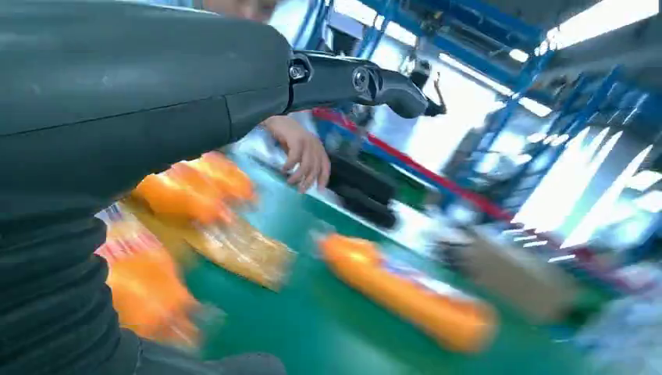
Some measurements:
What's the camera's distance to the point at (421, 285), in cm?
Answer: 49.6 centimetres
